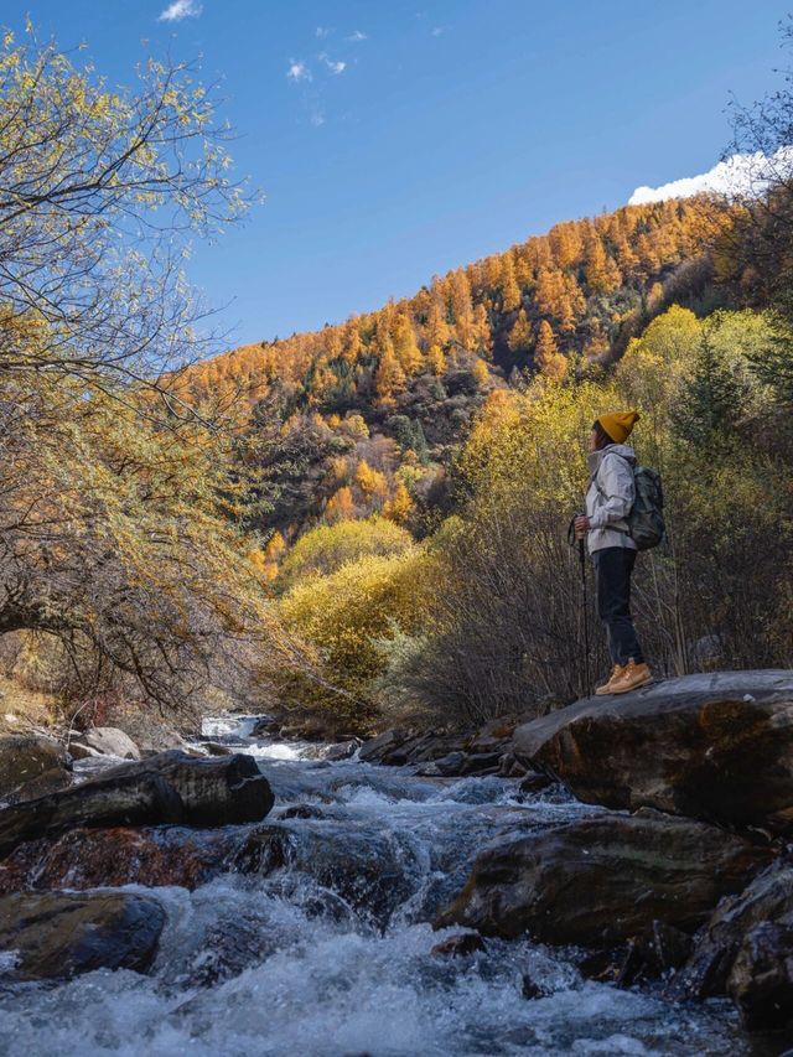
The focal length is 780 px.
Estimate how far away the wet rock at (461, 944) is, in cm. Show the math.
Edges: (431, 950), (483, 941)
True span ≈ 29.1 cm
Span in pixels = √((483 − 431)² + (950 − 941)²) = 53 px
Depth = focal length × true span ÷ span in pixels = 780 × 29.1 ÷ 53 = 428.3 cm
